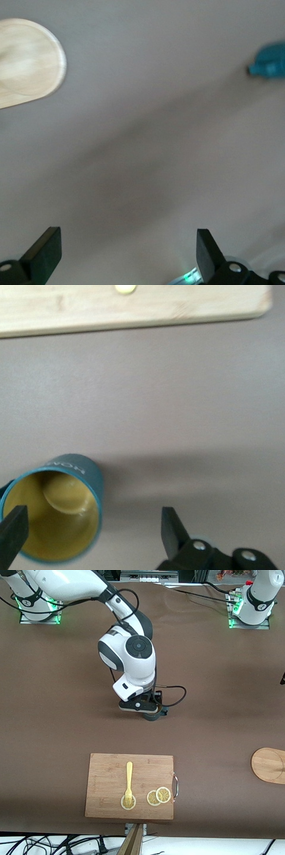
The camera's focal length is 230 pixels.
In the gripper frame, the vertical correction needed to align with the teal cup at <51, 513> is fifty-three millimetres down.
The left/right gap between the gripper fingers and the teal cup at <51, 513> measures sixty-one millimetres left.
For the fingertips to be even with the teal cup at <51, 513>, the arm must advance one hundred two millimetres.
